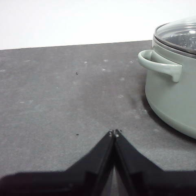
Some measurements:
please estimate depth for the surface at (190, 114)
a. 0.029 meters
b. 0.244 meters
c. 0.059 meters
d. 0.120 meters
b
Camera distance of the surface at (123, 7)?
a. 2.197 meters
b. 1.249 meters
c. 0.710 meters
c
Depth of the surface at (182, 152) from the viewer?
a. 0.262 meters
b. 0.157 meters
a
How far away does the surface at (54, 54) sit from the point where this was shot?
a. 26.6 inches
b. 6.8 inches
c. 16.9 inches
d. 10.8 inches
a
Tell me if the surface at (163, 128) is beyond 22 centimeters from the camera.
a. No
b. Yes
b
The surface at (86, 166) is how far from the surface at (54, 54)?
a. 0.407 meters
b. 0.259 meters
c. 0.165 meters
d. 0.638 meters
d
